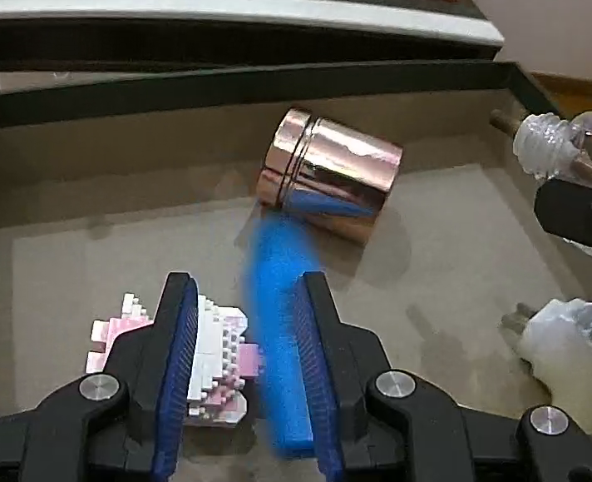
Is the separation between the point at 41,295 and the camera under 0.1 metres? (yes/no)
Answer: No
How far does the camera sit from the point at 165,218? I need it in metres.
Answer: Looks like 0.220 metres.
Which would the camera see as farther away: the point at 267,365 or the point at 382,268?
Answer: The point at 382,268 is the more distant one.
